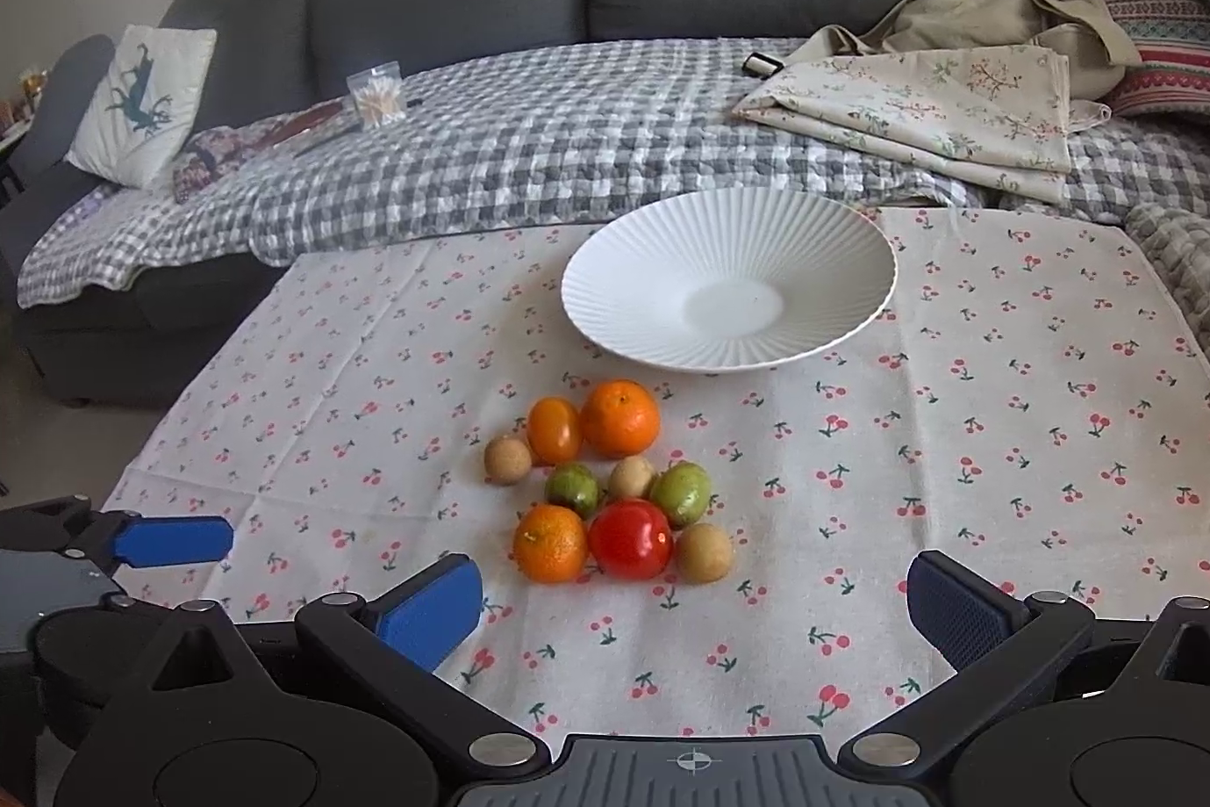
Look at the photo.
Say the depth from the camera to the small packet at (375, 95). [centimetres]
69.4 cm.
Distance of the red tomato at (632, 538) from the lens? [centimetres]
28.5 cm.
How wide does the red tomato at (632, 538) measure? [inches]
1.6 in.
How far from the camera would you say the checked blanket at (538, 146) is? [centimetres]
57.2 cm.
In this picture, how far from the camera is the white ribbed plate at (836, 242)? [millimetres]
440 mm.
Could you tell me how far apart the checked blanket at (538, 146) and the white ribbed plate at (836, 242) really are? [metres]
0.308 m.
